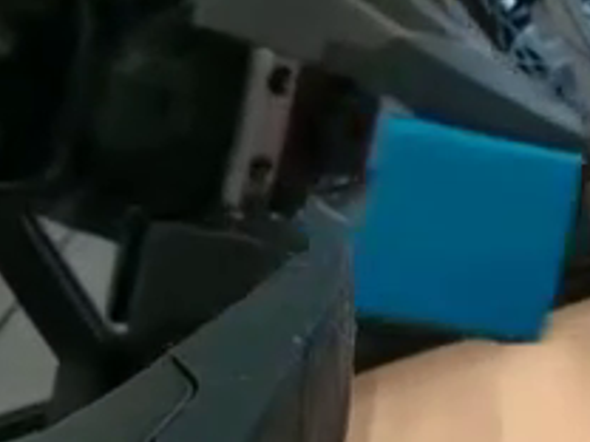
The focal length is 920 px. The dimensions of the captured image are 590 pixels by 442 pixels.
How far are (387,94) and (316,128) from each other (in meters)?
0.05

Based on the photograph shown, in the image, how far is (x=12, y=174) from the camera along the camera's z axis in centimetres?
19.1

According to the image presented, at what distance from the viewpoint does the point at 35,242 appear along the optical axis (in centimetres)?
67.3

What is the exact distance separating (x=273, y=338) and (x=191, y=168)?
0.12 meters

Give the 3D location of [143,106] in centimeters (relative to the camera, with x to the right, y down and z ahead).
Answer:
(-3.1, -2.4, 19.9)

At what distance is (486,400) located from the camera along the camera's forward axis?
58.3 centimetres

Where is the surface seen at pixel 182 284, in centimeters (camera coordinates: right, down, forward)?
(-2.2, 1.2, 19.4)

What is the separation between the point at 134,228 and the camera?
20.1 centimetres

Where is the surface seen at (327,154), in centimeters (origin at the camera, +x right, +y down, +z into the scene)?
(0.8, -1.5, 21.1)

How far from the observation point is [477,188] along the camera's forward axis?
139 millimetres

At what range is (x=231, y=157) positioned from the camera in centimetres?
20.4

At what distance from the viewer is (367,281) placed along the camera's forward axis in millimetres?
143

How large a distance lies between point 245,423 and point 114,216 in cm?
14.0

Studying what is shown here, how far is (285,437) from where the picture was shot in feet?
0.25

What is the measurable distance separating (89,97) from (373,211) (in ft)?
0.27

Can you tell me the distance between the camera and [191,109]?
0.20m

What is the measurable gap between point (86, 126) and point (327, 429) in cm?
12.3

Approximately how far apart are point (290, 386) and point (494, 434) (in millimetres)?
504
